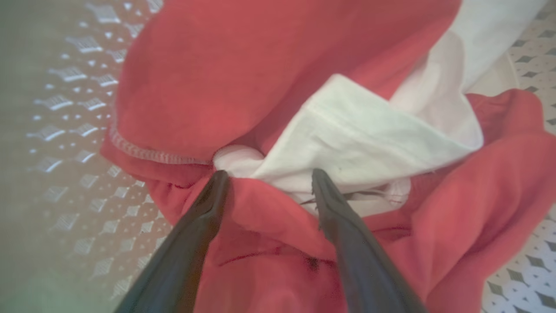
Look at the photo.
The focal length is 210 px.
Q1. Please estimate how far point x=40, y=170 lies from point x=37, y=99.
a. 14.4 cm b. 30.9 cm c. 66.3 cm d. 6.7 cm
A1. d

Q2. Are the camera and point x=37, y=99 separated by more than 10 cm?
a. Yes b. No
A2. a

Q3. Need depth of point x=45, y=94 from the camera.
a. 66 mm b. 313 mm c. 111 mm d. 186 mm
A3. d

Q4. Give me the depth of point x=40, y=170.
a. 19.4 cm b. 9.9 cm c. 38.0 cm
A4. a

